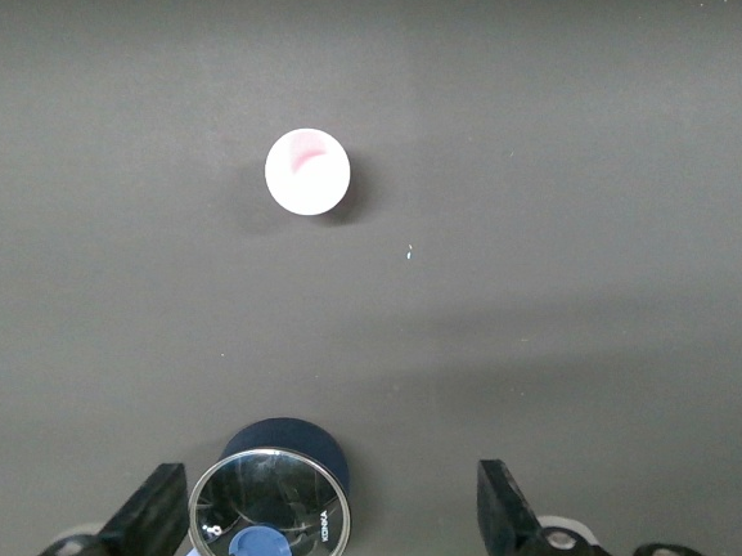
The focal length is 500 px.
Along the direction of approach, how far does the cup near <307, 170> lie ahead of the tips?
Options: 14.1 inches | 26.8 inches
14.1 inches

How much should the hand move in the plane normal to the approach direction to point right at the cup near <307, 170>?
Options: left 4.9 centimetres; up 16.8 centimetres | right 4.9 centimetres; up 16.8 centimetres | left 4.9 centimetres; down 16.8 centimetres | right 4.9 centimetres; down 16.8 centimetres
left 4.9 centimetres; up 16.8 centimetres

